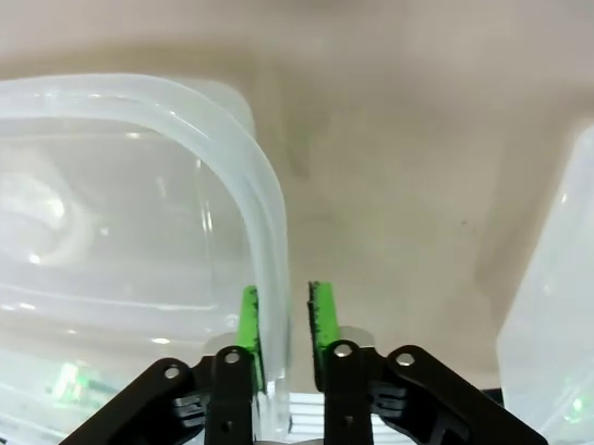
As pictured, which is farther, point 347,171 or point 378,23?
point 347,171

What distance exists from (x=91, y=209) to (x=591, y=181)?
0.275 metres

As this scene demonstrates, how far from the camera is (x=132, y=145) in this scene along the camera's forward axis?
0.571 feet

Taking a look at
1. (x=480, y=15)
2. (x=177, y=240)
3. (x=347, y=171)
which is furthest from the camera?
(x=177, y=240)

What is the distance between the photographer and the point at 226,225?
198 millimetres

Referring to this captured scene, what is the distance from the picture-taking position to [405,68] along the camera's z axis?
0.154 m

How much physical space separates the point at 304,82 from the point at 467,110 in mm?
74

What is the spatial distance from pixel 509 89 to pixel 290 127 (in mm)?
102

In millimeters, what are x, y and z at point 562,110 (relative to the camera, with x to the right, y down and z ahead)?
(130, -54, 157)

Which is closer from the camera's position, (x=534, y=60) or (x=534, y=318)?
(x=534, y=60)

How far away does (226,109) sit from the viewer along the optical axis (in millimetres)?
167

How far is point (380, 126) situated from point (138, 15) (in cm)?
11.7

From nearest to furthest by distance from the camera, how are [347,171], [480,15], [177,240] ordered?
[480,15] < [347,171] < [177,240]

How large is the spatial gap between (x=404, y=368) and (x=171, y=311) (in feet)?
0.560

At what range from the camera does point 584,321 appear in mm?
230

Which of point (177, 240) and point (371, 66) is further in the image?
point (177, 240)

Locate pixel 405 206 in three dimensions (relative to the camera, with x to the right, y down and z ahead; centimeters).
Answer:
(5.3, -0.8, 18.9)

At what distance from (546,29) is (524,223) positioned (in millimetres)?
102

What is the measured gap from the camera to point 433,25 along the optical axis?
0.144m

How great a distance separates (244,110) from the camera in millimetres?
167

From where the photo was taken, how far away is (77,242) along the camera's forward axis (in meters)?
0.209

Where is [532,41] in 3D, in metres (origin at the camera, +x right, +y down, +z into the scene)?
(0.106, -0.080, 0.142)

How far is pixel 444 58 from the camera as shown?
5.92 inches
